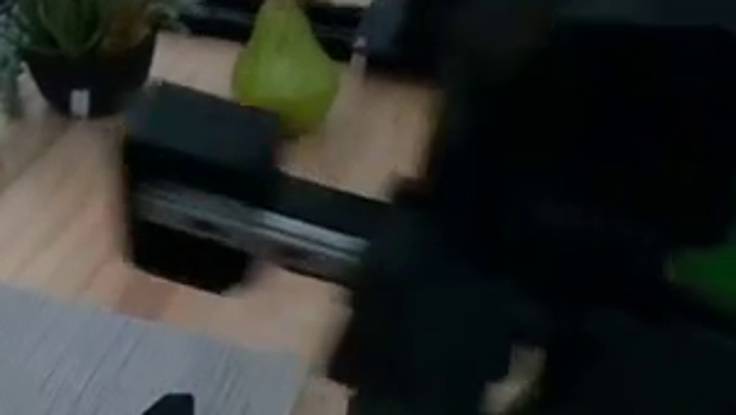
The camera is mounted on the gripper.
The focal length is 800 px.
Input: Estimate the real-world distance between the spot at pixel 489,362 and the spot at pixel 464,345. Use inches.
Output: 0.2 inches
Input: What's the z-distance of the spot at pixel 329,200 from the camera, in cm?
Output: 17.1 centimetres
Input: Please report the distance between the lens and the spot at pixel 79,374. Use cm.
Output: 37.2 centimetres
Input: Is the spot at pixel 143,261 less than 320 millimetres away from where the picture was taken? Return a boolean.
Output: true
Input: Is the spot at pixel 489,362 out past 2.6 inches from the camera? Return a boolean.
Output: true
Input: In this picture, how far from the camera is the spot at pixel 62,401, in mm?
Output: 357 millimetres
